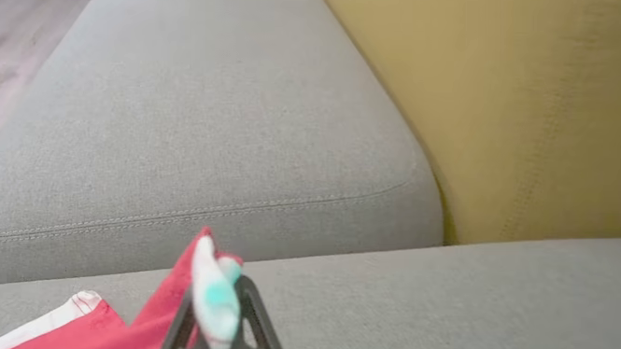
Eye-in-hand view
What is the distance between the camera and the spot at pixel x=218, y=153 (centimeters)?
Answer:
49.9
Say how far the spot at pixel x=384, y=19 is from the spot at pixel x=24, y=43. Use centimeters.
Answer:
193.8
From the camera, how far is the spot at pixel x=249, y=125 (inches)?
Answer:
21.3
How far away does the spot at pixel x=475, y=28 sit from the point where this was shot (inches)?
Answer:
19.3
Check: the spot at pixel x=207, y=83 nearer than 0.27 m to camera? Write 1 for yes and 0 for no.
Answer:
0
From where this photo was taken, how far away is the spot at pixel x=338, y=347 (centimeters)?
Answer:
27.3
